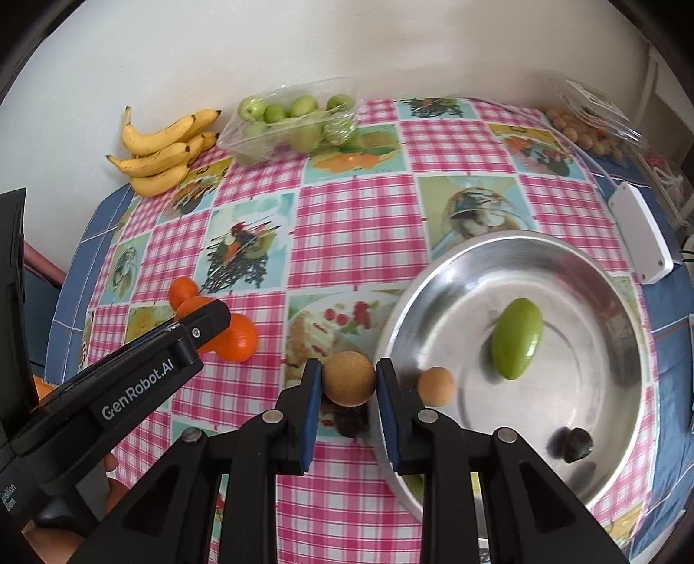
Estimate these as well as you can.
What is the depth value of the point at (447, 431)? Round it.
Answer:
7cm from the camera.
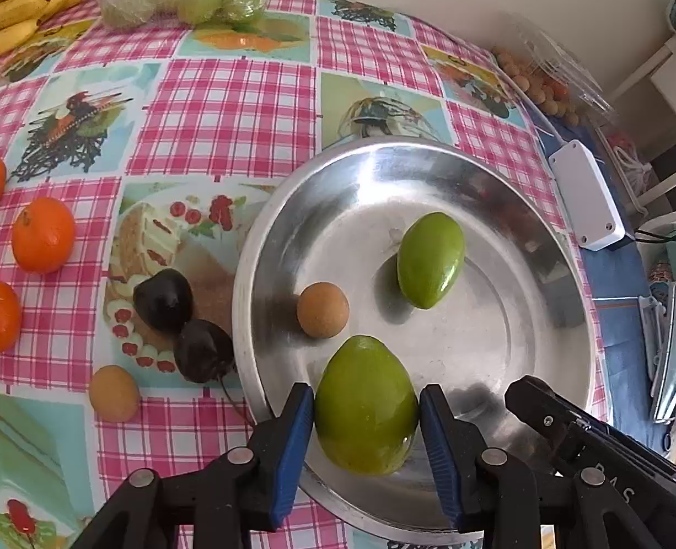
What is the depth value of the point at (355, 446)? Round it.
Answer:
11cm from the camera.
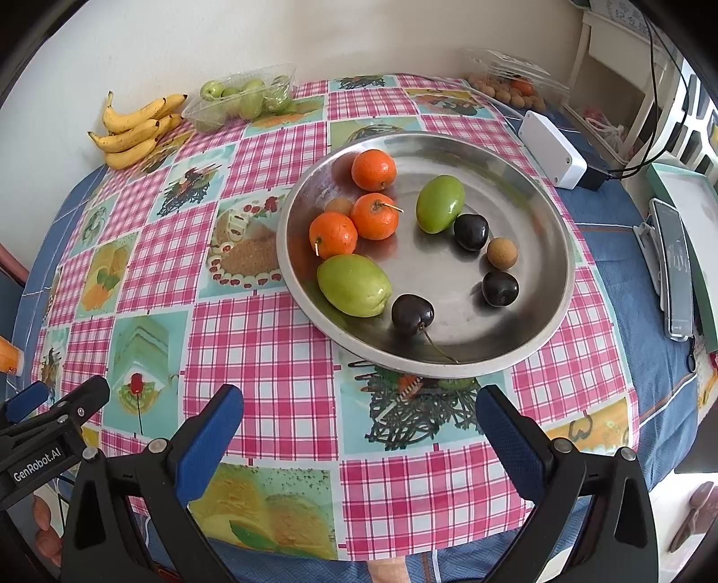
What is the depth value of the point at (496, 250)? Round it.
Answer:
19cm from the camera.
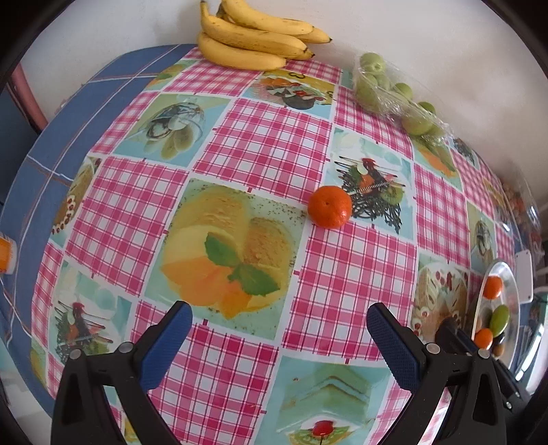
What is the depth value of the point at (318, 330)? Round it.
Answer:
16cm from the camera.
